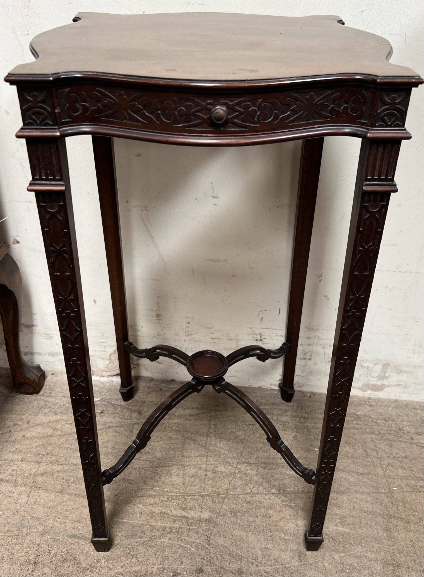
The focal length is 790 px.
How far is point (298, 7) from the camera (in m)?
1.143
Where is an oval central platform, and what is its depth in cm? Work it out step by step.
Location: (207, 365)
Opposite edges: (187, 365), (228, 366)
Span in pixels = √((228 - 187)² + (366 - 365)²) = 41 px
Real span ≈ 6.2 cm
Distance = focal length · real span / span in pixels = 790 · 6.2 / 41 = 119.5 cm
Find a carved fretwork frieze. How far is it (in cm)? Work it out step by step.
Location: (202, 105)
Opposite edges: (62, 108), (368, 110)
Span in pixels = √((368 - 62)² + (110 - 108)²) = 306 px
Real span ≈ 33.2 cm
Distance = focal length · real span / span in pixels = 790 · 33.2 / 306 = 85.7 cm
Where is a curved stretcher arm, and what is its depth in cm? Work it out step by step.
Location: (151, 427)
Opposite edges: (104, 484), (195, 379)
Span in pixels = √((195 - 104)² + (484 - 379)²) = 139 px
Real span ≈ 20.1 cm
Distance = focal length · real span / span in pixels = 790 · 20.1 / 139 = 114.2 cm
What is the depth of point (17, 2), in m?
1.163
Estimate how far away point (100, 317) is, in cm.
141.1
